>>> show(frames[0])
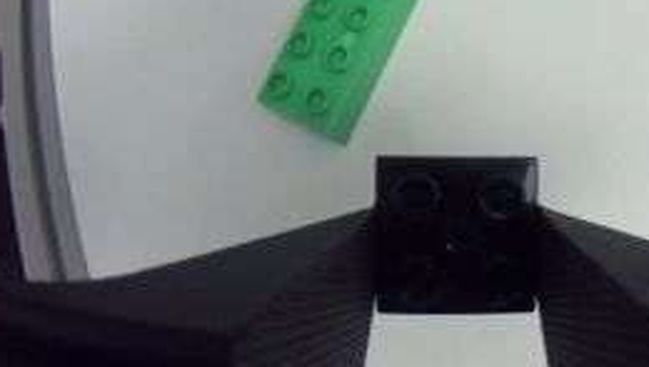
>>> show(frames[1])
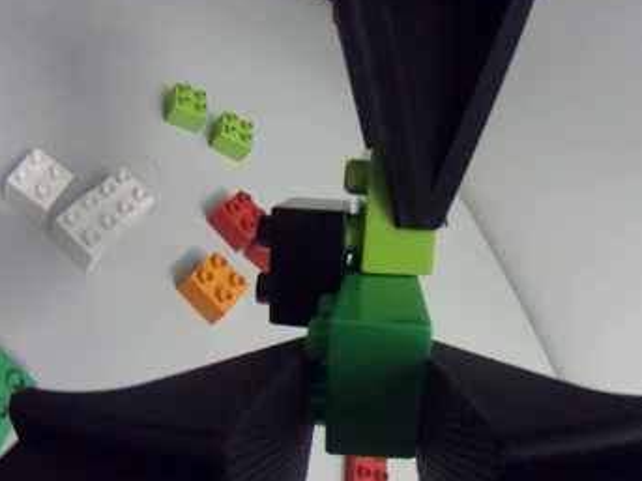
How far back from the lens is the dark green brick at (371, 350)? 7.6 cm.
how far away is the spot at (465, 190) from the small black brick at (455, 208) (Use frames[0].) 0.4 cm.
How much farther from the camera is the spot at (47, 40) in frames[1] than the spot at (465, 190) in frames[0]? 16.0 cm.
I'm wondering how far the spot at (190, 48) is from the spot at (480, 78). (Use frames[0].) 12.3 cm.
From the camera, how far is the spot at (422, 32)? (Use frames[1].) 8.2 cm.
